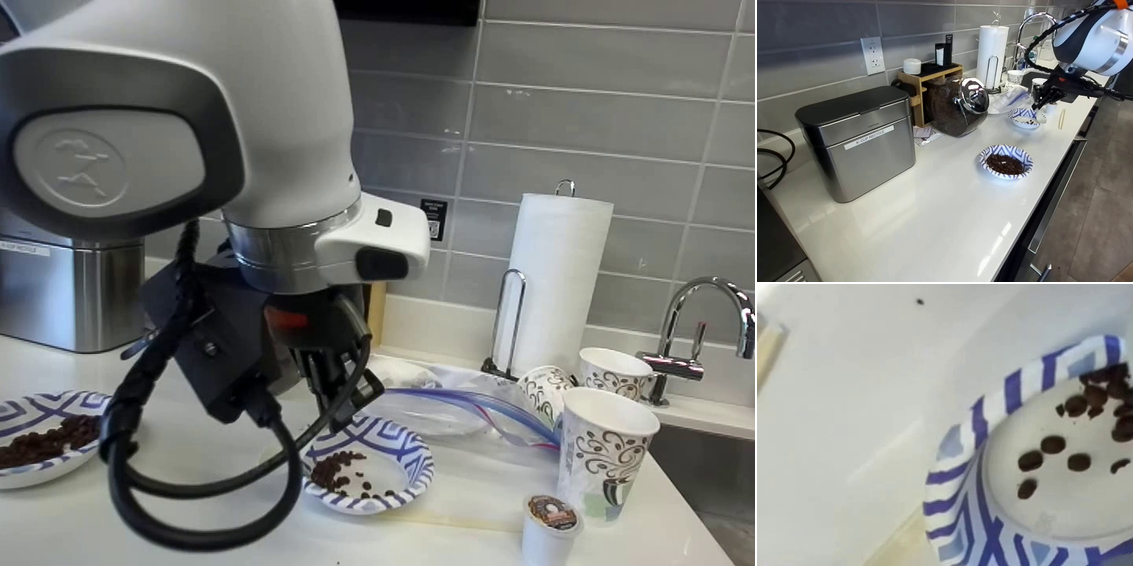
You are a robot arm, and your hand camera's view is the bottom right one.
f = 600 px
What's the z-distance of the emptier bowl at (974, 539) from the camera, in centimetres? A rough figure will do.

The emptier bowl at (974, 539) sits about 24 cm away.

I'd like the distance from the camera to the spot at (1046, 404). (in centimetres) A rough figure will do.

23 cm or so.

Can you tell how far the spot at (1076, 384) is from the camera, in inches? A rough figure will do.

Estimated at 9 in.

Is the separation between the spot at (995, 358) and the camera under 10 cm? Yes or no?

No

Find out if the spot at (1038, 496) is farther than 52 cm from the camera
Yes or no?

No

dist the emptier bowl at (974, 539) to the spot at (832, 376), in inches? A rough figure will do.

About 3 in, straight-line.

